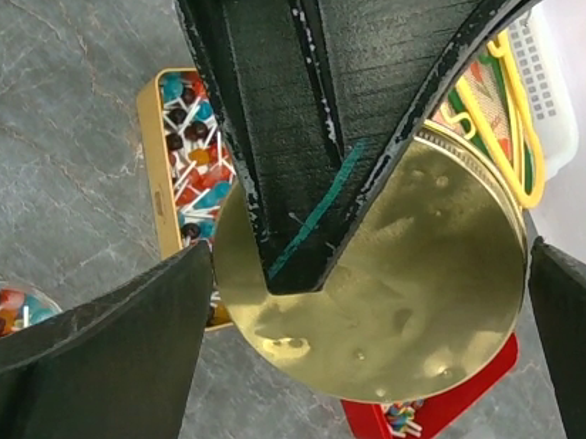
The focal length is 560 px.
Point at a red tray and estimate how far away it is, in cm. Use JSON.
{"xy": [441, 411], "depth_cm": 52.0}
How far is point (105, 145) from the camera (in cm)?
41.3
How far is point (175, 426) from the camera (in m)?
0.12
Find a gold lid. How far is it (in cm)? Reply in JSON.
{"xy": [416, 309], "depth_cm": 14.3}
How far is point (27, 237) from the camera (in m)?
0.37
